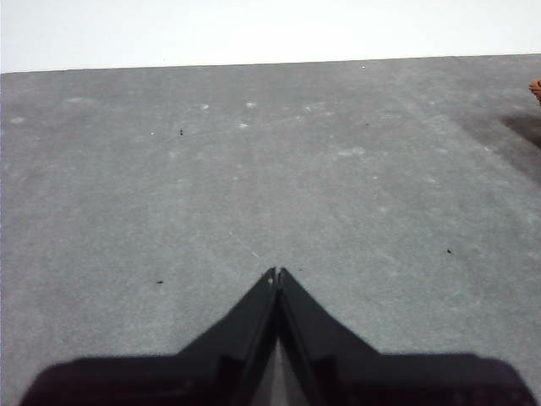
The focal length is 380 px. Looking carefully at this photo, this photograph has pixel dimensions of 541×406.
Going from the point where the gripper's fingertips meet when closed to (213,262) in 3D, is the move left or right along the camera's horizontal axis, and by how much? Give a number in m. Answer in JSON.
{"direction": "left", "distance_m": 0.046}

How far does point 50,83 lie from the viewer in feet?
1.912

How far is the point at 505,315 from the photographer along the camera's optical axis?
0.247 meters

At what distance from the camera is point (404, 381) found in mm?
53

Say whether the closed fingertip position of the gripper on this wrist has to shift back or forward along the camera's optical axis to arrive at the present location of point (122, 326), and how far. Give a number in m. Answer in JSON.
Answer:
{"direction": "forward", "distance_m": 0.103}

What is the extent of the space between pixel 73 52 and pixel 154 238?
48.0 centimetres

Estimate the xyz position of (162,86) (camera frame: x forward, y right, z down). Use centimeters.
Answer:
(58.2, -17.3, -17.7)

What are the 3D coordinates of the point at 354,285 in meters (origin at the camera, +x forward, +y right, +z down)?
(0.265, 0.054, 0.057)

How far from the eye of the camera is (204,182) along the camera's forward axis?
0.369 metres

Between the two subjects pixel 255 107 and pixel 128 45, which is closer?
pixel 255 107

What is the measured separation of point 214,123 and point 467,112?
0.340m

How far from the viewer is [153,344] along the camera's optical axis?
22.6 centimetres

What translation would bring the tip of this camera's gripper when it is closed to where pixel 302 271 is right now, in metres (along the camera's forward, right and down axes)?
(0.143, 0.018, 0.022)

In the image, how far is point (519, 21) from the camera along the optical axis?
0.713 m

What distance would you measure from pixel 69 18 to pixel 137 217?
0.451 meters

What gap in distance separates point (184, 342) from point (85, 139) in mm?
308

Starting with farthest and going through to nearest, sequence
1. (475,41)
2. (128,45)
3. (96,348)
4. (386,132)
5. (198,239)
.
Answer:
(475,41) > (128,45) > (386,132) > (198,239) > (96,348)

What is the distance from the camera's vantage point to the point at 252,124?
47.9 centimetres

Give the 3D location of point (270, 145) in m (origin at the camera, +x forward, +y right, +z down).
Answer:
(0.433, -0.008, -0.065)

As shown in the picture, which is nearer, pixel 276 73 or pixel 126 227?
pixel 126 227

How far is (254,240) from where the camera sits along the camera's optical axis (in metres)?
0.302

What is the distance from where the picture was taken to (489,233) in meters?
0.315

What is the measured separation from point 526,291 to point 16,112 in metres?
0.580

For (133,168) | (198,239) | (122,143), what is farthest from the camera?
(122,143)

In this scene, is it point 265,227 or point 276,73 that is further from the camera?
point 276,73

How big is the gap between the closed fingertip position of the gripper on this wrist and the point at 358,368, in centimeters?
7.9

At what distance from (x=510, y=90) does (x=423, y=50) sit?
18.8 cm
